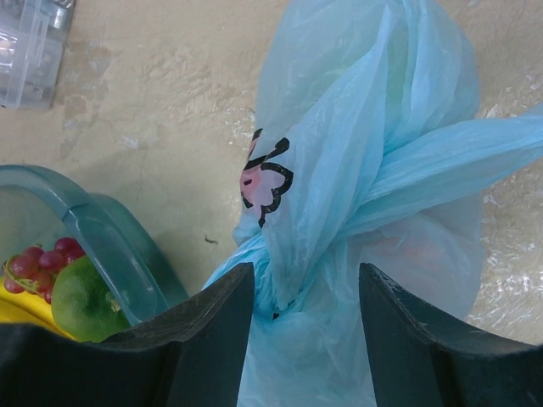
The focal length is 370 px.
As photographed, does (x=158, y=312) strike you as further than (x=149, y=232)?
No

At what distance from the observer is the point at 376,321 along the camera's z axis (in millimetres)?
105

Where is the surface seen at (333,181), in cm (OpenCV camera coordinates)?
(2.4, -0.8, 13.9)

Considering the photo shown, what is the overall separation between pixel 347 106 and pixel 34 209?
0.322 m

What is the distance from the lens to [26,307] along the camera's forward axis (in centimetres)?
36.0

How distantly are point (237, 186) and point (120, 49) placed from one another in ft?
0.531

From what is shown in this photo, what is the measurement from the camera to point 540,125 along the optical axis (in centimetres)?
12.1

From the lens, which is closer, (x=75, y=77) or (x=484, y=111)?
(x=484, y=111)

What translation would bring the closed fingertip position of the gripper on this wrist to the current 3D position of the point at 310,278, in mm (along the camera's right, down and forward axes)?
(3, 4, 12)

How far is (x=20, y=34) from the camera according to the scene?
0.333 m

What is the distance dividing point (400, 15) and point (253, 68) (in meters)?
0.158

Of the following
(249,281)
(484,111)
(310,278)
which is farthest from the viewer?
(484,111)

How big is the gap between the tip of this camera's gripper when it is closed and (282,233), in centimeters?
1.9

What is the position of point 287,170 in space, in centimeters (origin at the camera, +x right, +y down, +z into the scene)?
(0.7, -1.3, 14.6)

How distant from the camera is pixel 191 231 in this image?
32.7 centimetres

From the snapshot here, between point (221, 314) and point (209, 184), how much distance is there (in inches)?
9.02

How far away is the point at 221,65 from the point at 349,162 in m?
0.195

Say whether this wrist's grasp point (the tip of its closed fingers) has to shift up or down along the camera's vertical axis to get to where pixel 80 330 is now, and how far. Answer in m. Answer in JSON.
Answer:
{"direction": "down", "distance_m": 0.063}

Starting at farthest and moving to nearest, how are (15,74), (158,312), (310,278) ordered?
1. (15,74)
2. (158,312)
3. (310,278)

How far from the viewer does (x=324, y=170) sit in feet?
0.461

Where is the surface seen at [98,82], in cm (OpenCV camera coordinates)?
(-15.4, -10.9, 34.9)

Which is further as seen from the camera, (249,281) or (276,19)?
(276,19)

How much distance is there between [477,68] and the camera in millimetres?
222

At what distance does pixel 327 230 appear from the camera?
14.4 centimetres

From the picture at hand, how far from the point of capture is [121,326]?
0.919ft

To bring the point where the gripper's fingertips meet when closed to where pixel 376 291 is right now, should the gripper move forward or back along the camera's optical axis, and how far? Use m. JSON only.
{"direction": "back", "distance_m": 0.041}
